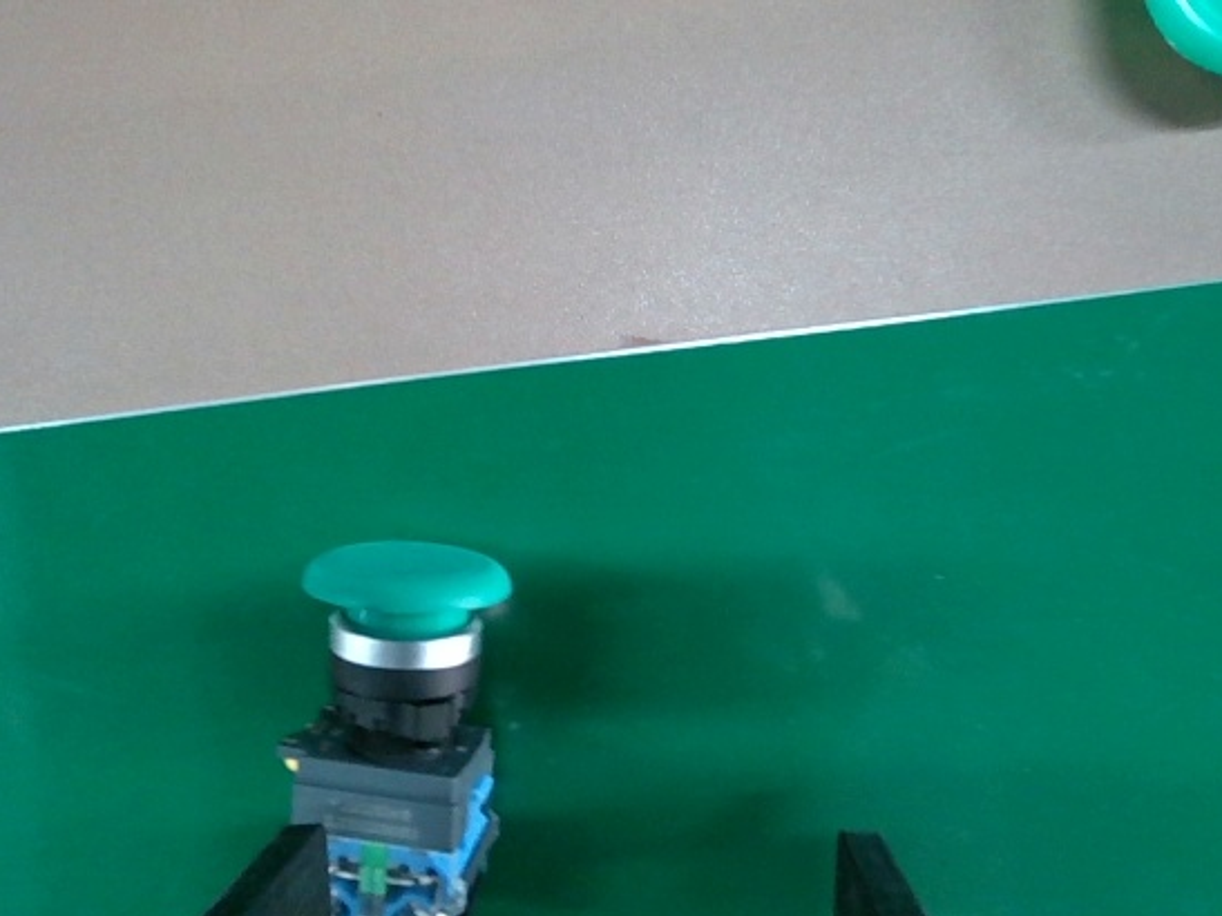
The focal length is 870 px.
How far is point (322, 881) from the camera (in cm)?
14.7
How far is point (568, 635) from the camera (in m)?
0.181
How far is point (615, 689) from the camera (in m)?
0.182
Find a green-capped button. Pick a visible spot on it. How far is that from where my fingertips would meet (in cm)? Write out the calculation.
Where the fingertips would meet: at (590, 854), depth ≈ 16.4 cm
Green-capped button: at (401, 590), depth ≈ 15.6 cm
Ahead = object depth - fingertip depth = 15.6 - 16.4 = -0.8 cm
Right of the fingertips ≈ -3.4 cm
Down from the fingertips ≈ -5.1 cm
Straight-line distance = √(ahead² + right² + down²) = √((-0.8)² + (-3.4)² + (-5.1)²) = 6.2 cm
